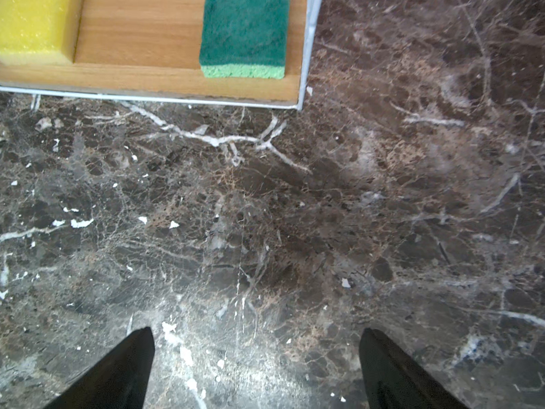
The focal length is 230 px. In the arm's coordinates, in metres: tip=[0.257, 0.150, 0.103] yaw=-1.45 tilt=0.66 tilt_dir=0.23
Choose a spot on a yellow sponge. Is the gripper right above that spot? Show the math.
Yellow sponge: pixel (31, 29)
Going straight down, the gripper lands at: (265, 300)
Gap right in the picture: about -0.203 m
Gap up in the picture: about 0.214 m
Picture right, in the arm's axes = (cos(yaw), sin(yaw)) = (cos(-1.45), sin(-1.45)) = (0.121, -0.993)
Picture up, in the arm's axes = (-sin(yaw), cos(yaw)) = (0.993, 0.121)
Move = gap right * picture right + gap up * picture up = -0.203 * (0.121, -0.993) + 0.214 * (0.993, 0.121) = (0.188, 0.227) m
New position = tip + move = (0.257, 0.150) + (0.188, 0.227) = (0.445, 0.377) m
Length of the move = sqrt(0.188^2 + 0.227^2) = 0.295 m
Lined up (within 0.02 m)? 0.295 >= 0.02, so no
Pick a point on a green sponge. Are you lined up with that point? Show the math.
Green sponge: pixel (245, 26)
Going straight down, the gripper lands at: (265, 300)
Gap right in the picture: about -0.014 m
Gap up in the picture: about 0.201 m
Picture right, in the arm's axes = (cos(yaw), sin(yaw)) = (cos(-1.45), sin(-1.45)) = (0.121, -0.993)
Picture up, in the arm's axes = (-sin(yaw), cos(yaw)) = (0.993, 0.121)
Move = gap right * picture right + gap up * picture up = -0.014 * (0.121, -0.993) + 0.201 * (0.993, 0.121) = (0.198, 0.038) m
New position = tip + move = (0.257, 0.150) + (0.198, 0.038) = (0.455, 0.188) m
Length of the move = sqrt(0.198^2 + 0.038^2) = 0.202 m
Lined up (within 0.02 m)? 0.202 >= 0.02, so no
